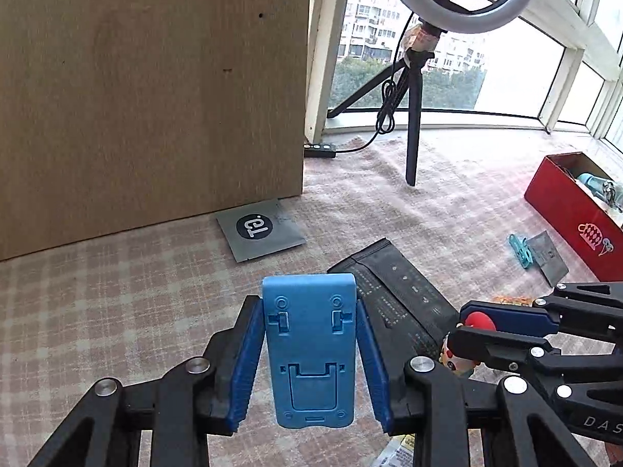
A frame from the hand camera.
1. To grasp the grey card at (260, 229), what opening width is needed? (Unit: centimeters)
About 7.3 cm across.
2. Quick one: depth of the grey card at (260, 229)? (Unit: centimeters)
That's 32.2 cm.
